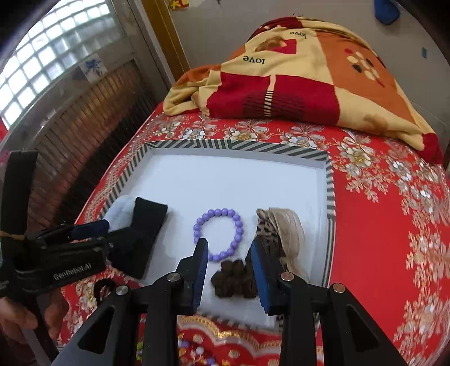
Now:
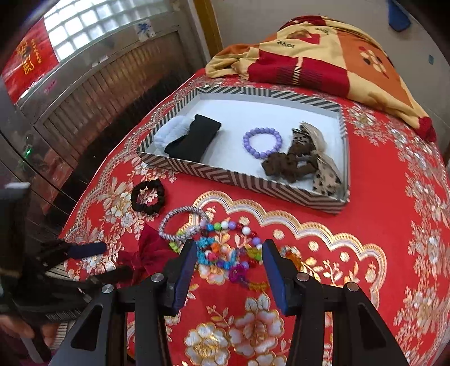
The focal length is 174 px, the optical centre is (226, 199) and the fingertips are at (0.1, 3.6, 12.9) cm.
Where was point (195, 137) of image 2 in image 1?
[139, 232]
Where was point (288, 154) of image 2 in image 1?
[247, 261]
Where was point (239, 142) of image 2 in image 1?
[190, 233]
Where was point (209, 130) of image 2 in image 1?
[154, 219]
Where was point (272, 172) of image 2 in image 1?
[223, 295]
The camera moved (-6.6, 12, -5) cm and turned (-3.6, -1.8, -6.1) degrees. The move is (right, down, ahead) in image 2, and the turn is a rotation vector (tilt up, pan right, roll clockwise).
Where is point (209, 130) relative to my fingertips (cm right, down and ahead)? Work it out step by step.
Match in image 1: (154, 219)
Lens distortion: too large to triangulate
Estimated depth ≈ 26.5 cm
Right of the camera ≈ -2.7 cm
Down from the camera ≈ -11.2 cm
Offset = (right, down, depth) - fingertips = (-2.7, -11.2, 26.5) - (0.1, 3.6, 12.9) = (-2.8, -14.8, 13.6) cm
Between the fingers? no
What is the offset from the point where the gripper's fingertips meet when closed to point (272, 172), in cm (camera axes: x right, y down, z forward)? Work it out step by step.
Match in image 1: (223, 295)
Lens distortion: too large to triangulate
Estimated depth ≈ 21.2 cm
Right of the camera ≈ 5.8 cm
Down from the camera ≈ -3.4 cm
Offset = (right, down, depth) - fingertips = (5.8, -3.4, 21.2) - (0.1, 3.6, 12.9) = (5.7, -7.0, 8.3) cm
Between the fingers? no
